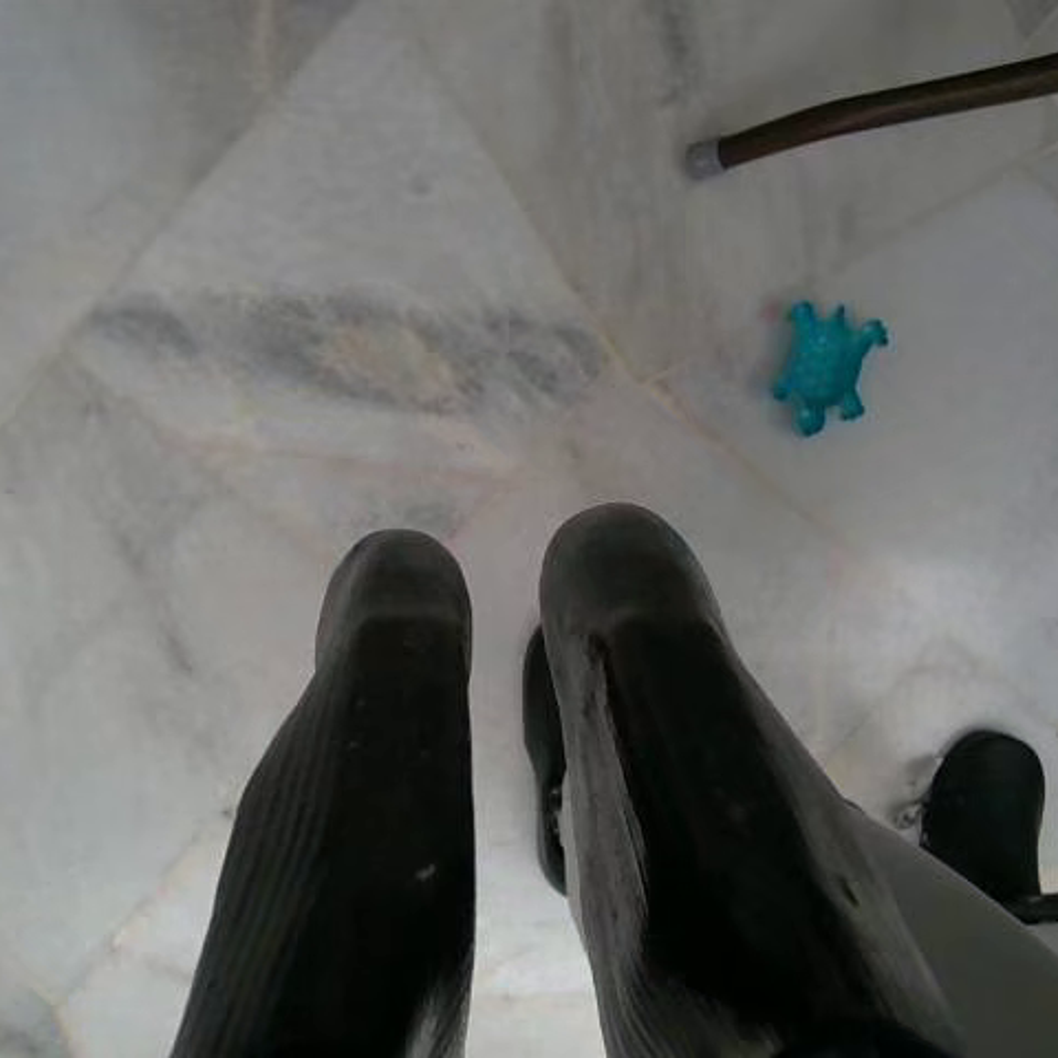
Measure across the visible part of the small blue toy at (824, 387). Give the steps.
True span: about 9.0 cm
Opposite edges: (814, 433), (843, 306)
Span in pixels = sqrt((843 - 814)^2 + (433 - 306)^2) = 130 px
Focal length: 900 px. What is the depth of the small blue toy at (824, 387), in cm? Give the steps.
Depth = focal length * true span / span in pixels = 900 * 9.0 / 130 = 62.3 cm
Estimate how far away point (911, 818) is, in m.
0.63
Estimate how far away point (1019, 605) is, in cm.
63.0
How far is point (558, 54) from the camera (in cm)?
64.9
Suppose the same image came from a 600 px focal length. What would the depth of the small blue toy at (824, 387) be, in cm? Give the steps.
Depth = focal length * true span / span in pixels = 600 * 9.0 / 130 = 41.5 cm
